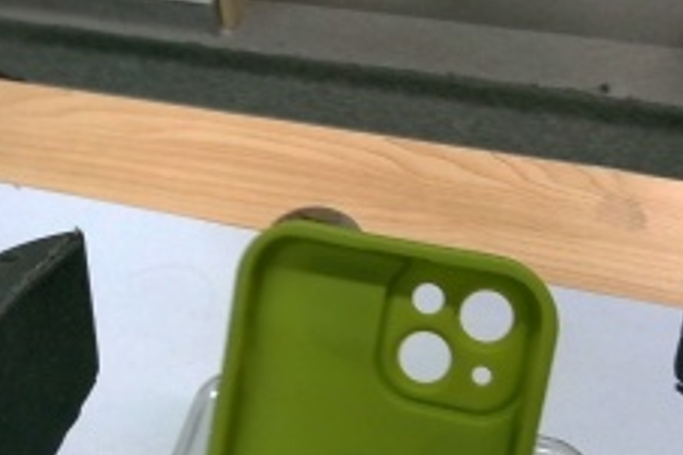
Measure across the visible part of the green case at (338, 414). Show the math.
True span ≈ 7.6 cm
Edge pixels: (221, 394), (532, 448)
Span in the image = √((532 - 221)² + (448 - 394)²) = 316 px
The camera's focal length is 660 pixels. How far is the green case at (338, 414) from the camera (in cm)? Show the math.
Depth = focal length × true span / span in the image = 660 × 7.6 / 316 = 15.9 cm
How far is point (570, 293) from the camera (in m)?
0.274
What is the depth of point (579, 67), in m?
1.412
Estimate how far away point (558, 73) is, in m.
1.404
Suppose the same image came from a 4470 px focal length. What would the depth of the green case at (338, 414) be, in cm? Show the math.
Depth = focal length × true span / span in the image = 4470 × 7.6 / 316 = 107.5 cm
